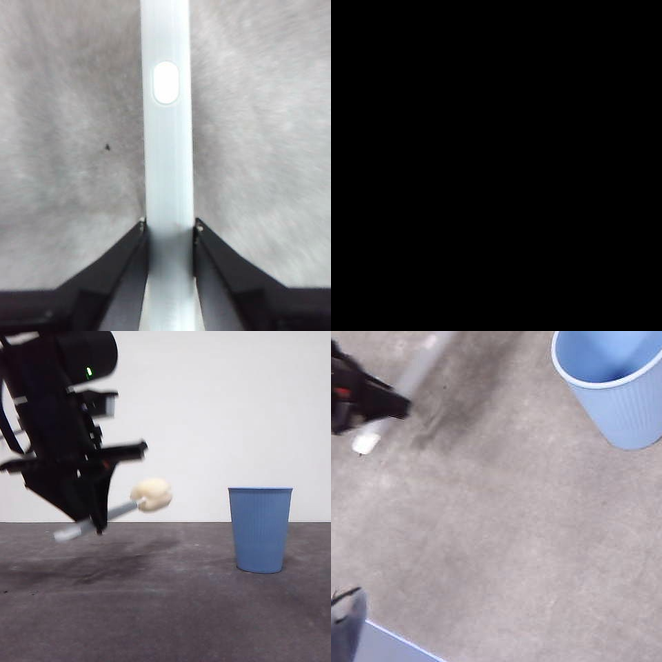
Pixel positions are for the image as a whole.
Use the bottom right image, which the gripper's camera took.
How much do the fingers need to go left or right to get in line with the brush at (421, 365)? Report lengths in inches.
Left: 4.5 inches.
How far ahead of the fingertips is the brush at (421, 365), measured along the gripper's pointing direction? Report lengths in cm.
About 42.3 centimetres.
